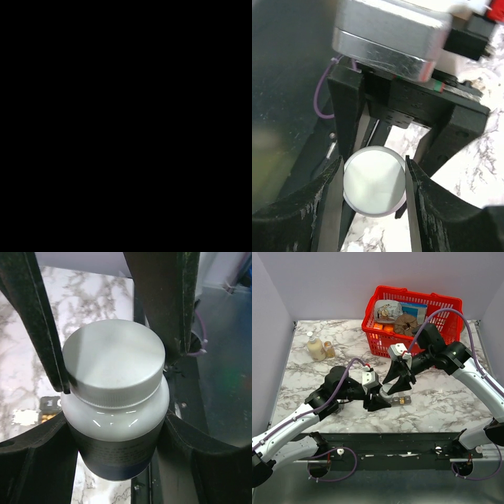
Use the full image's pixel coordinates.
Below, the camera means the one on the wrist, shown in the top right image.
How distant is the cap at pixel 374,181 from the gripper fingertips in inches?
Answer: 0.4 inches
